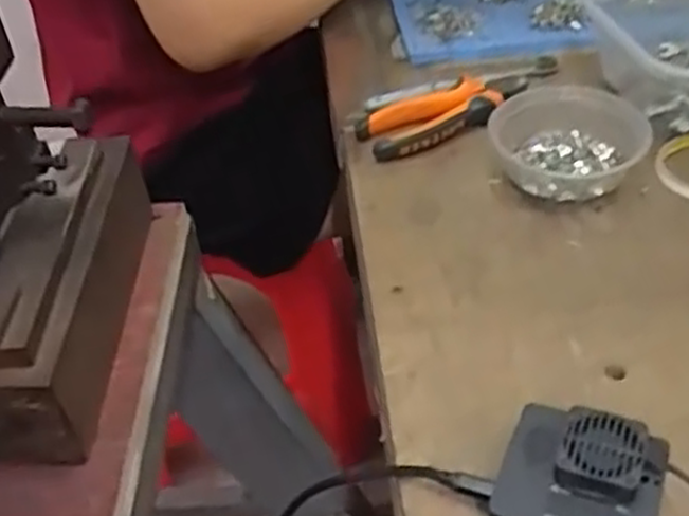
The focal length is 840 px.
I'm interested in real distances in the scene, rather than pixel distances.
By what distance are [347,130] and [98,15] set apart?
0.355m

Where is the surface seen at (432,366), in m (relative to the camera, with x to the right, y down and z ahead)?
(0.054, 0.067, 0.519)

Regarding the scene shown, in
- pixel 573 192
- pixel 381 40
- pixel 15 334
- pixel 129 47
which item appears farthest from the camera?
pixel 129 47

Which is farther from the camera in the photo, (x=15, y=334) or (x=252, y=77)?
(x=252, y=77)

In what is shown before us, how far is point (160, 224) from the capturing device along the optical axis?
684 mm

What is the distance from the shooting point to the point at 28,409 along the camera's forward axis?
48.5 centimetres

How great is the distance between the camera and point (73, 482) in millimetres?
516

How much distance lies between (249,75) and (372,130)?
0.753 feet

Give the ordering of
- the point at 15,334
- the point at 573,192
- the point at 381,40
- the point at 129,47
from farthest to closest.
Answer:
the point at 129,47 > the point at 381,40 > the point at 573,192 > the point at 15,334

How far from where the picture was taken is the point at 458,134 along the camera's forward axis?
0.671 metres

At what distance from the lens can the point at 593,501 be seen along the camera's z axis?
1.305 ft

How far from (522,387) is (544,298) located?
0.072m

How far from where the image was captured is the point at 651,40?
77.7cm

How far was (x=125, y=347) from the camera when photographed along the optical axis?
60.9 centimetres

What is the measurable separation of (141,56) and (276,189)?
19.6 cm

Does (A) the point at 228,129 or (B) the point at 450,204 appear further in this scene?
(A) the point at 228,129

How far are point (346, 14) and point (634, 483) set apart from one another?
56.4 centimetres

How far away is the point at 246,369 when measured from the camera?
0.834 m

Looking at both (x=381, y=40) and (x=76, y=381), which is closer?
(x=76, y=381)

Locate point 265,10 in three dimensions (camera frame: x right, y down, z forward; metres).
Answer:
(-0.077, -0.242, 0.826)

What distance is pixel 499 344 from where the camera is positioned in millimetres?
522

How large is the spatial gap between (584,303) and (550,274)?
0.035m

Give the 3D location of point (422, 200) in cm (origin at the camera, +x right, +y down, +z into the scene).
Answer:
(5.8, -4.3, 62.3)
